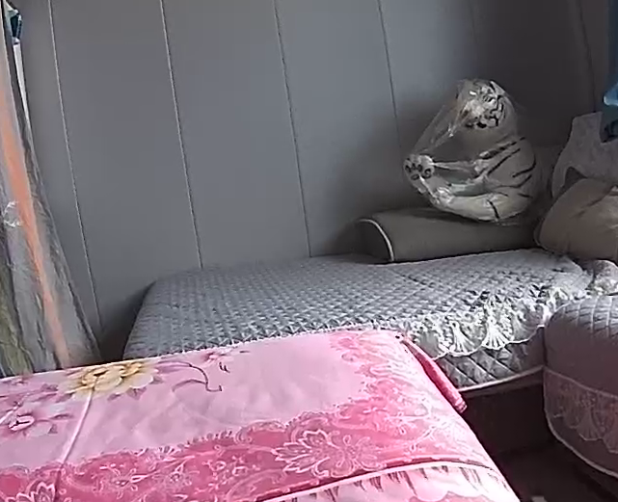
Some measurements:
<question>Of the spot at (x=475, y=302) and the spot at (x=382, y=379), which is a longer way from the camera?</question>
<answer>The spot at (x=475, y=302)</answer>
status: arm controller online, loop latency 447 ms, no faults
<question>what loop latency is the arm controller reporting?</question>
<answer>447 ms</answer>
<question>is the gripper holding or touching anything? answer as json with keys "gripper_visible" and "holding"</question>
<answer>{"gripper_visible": false, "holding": null}</answer>
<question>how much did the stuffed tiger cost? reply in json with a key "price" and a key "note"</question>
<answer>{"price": null, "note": "can't tell the price from a photo"}</answer>
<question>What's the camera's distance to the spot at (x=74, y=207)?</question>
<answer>1.98 m</answer>
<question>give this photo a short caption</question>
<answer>quiet room with a plush toy and floral fabric</answer>
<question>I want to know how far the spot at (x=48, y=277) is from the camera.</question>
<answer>1.56 m</answer>
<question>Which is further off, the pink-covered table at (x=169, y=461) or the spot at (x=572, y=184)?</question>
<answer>The spot at (x=572, y=184)</answer>
